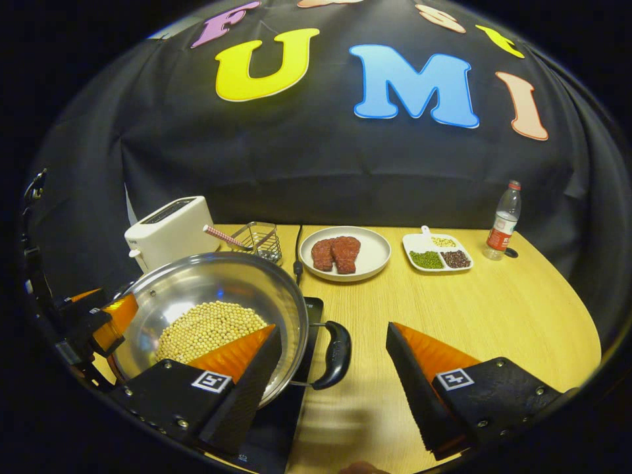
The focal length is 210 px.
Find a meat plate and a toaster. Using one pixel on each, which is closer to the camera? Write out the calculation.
Meat plate: pixel (374, 251), depth ≈ 50.0 cm
Toaster: pixel (167, 237), depth ≈ 33.8 cm
Depths: 33.8 < 50.0
Closer: toaster
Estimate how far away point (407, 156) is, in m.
0.499
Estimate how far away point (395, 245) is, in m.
0.527
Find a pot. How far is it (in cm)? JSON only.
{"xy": [228, 277], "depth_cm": 29.5}
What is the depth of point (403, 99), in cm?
41.0
